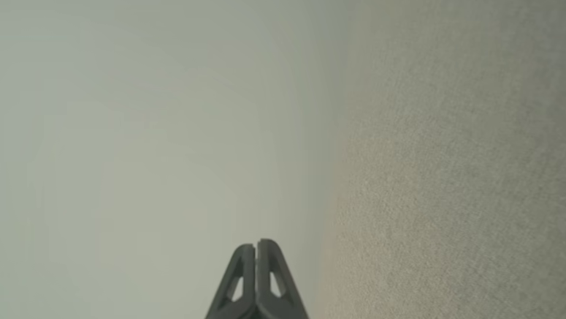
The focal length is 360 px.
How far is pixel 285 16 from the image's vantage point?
0.678m

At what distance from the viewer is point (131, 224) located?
31.01 inches

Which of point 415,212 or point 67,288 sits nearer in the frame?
point 415,212

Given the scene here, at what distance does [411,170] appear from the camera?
230mm

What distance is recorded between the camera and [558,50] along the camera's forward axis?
0.138 metres

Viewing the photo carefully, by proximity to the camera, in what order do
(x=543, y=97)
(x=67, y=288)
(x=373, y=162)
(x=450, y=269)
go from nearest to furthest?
(x=543, y=97), (x=450, y=269), (x=373, y=162), (x=67, y=288)

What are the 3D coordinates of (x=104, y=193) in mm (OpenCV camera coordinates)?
(-384, 71, 750)

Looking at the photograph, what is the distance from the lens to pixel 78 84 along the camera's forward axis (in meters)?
0.664

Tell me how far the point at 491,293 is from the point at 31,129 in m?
0.786

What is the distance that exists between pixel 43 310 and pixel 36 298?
45 mm

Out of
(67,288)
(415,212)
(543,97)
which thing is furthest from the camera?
(67,288)

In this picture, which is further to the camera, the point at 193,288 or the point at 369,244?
the point at 193,288

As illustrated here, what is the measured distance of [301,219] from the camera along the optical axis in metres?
0.848

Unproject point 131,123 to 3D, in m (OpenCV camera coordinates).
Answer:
(-0.297, -0.070, 0.704)

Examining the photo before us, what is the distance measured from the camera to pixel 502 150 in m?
0.160

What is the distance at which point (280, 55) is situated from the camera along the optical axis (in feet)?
2.300

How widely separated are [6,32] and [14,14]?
35 mm

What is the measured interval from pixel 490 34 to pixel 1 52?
29.37 inches

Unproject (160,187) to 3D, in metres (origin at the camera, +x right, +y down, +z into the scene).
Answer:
(-0.266, 0.060, 0.764)

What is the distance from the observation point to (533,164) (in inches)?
5.68

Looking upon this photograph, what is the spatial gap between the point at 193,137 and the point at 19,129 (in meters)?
0.332

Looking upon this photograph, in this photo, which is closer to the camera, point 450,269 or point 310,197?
point 450,269

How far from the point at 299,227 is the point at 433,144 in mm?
670
